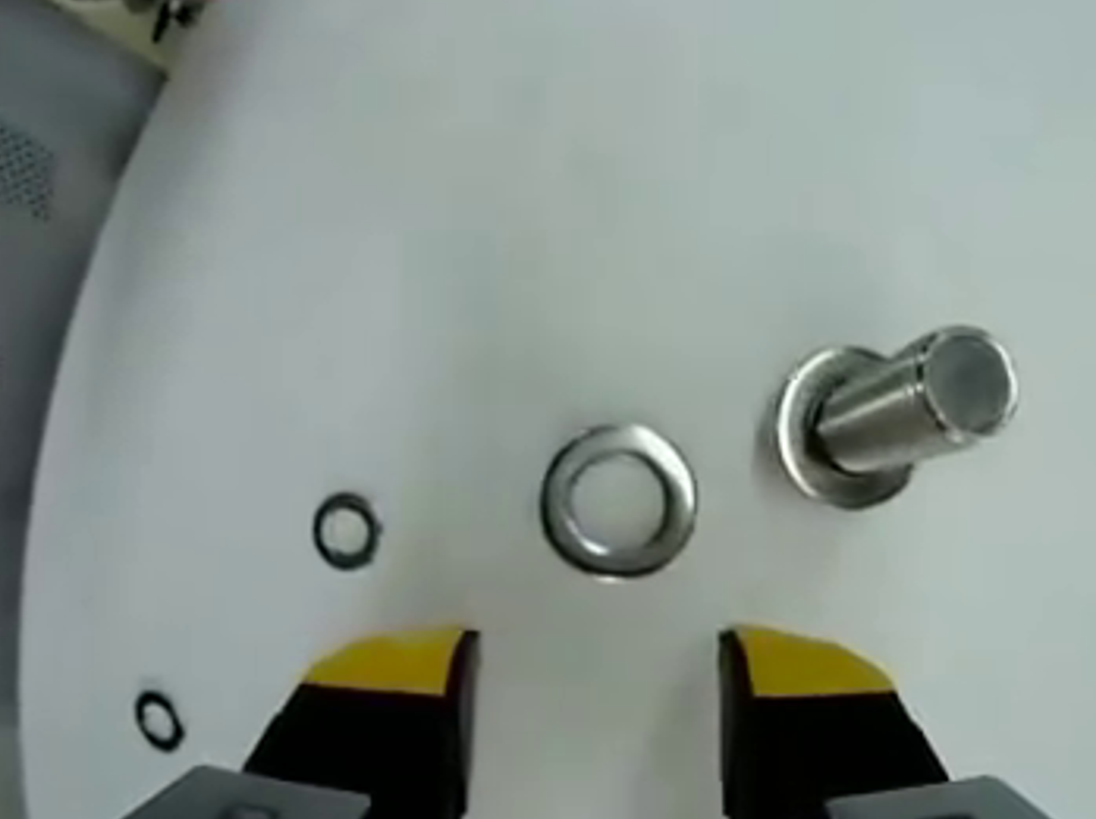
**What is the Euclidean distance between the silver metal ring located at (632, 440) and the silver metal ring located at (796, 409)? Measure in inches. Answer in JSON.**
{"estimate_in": 1.5}

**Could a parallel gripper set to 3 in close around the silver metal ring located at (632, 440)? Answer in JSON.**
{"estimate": true}

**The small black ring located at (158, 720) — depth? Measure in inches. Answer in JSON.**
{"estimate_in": 5.4}

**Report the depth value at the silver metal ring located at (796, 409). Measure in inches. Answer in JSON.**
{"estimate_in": 5.5}

